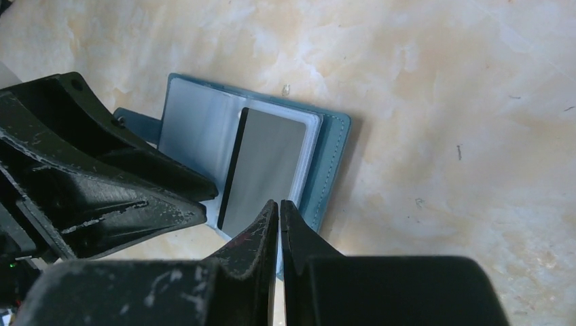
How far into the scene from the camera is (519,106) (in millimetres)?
130

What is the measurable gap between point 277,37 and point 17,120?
5.88 inches

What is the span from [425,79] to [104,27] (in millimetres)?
304

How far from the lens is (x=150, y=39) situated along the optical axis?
25.4 cm

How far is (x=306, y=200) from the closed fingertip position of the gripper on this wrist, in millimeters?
26

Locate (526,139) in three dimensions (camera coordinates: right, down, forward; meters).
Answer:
(0.106, -0.011, 0.129)

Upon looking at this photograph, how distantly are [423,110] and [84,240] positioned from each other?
0.687 feet

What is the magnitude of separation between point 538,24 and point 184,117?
0.690 ft

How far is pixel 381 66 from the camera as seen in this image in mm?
160

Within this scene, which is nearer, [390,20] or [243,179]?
[390,20]

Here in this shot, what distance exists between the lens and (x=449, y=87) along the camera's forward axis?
0.471ft

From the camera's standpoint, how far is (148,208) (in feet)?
0.578

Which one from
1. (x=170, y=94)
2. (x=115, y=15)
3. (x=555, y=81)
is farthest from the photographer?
(x=115, y=15)

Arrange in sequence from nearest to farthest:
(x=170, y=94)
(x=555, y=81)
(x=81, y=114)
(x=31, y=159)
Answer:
(x=555, y=81)
(x=31, y=159)
(x=81, y=114)
(x=170, y=94)

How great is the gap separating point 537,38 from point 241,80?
16.2 cm

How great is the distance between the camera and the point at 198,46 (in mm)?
227

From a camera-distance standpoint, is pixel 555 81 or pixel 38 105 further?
pixel 38 105

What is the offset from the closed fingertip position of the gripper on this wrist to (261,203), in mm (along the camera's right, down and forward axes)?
(-12, 3, 34)

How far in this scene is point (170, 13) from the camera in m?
0.241

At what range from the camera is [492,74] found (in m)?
0.135

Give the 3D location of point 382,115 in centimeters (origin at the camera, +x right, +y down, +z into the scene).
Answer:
(5.1, -2.7, 16.0)

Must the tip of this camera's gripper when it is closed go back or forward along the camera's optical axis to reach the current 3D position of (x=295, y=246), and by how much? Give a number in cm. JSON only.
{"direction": "back", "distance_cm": 6.2}

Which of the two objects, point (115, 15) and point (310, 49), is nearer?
point (310, 49)

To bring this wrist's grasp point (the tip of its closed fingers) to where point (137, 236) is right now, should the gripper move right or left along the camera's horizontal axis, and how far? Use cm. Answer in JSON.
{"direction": "left", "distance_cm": 9.0}

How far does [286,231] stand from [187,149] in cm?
14.6

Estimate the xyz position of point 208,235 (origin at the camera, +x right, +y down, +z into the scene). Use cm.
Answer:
(-6.1, 5.4, 22.4)

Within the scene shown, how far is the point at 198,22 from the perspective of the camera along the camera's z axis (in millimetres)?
226
